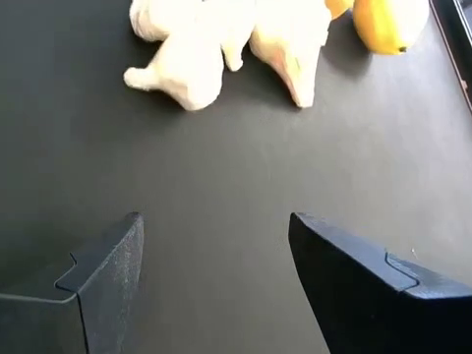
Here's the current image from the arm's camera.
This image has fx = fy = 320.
Q: How big is the gap between the gripper tips and the round yellow fruit located at column 390, row 20?
(A) 228 mm
(B) 377 mm
A: A
